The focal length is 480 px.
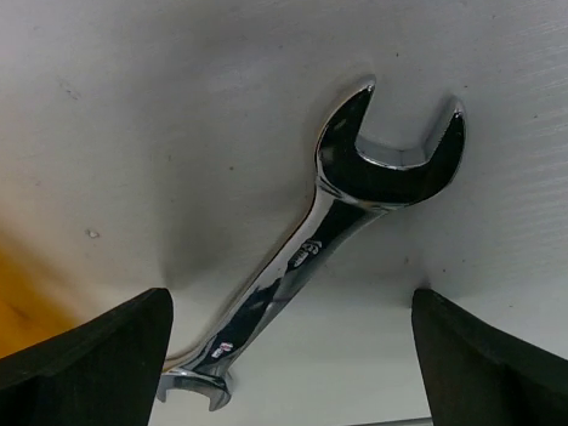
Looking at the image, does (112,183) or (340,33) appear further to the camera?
(112,183)

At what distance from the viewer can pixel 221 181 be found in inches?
4.91

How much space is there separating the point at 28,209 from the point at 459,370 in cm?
12.4

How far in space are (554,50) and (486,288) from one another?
7.4cm

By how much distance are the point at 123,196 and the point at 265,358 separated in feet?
0.285

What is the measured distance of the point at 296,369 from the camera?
18.4 cm

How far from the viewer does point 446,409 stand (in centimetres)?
11.1

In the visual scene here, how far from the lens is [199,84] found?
10.7cm

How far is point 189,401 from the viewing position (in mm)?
213

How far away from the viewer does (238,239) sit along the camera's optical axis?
0.138 meters

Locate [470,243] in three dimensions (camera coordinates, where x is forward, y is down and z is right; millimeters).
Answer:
(129, 8, 52)

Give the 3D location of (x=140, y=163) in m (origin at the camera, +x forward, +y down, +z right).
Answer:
(0.124, -0.012, -0.036)

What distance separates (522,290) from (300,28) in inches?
4.02

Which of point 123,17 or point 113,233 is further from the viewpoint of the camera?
point 113,233

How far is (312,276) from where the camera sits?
0.142 m

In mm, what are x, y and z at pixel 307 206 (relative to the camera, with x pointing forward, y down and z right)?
(127, -1, 6)

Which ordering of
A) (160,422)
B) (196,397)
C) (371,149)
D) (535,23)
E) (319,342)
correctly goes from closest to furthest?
(535,23), (371,149), (319,342), (196,397), (160,422)

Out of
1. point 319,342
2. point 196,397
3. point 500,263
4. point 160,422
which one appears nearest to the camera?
point 500,263

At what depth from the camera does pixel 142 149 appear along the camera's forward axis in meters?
0.121

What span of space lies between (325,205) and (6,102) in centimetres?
8.0

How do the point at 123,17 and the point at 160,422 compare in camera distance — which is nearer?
the point at 123,17

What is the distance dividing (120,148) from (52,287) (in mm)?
71

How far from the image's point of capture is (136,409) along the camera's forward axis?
0.392 feet
